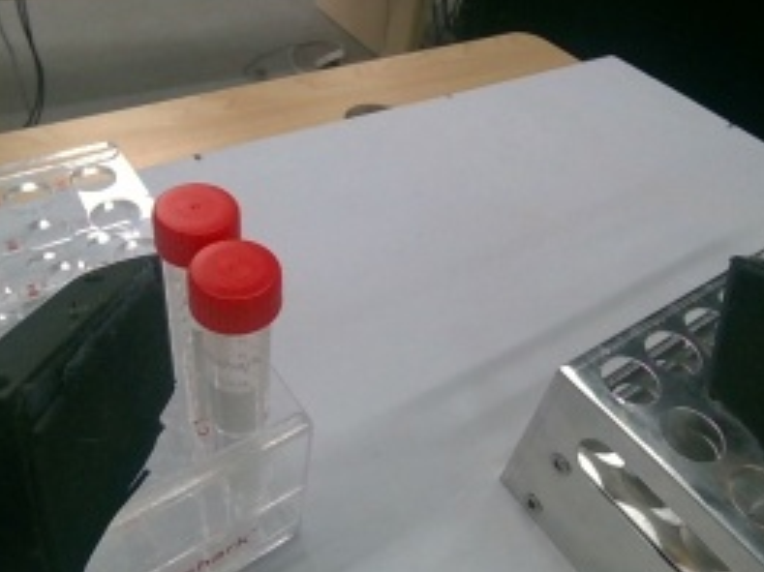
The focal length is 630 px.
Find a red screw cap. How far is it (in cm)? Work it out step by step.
Position in the image: (196, 219)
Edges: (155, 225), (239, 225)
Apparent span = 239 - 155 = 84 px
Physical span ≈ 1.9 cm
Distance = focal length × physical span / apparent span = 630 × 1.9 / 84 = 14.2 cm
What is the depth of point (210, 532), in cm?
18.5
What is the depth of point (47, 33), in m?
1.911
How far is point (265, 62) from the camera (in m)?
1.935
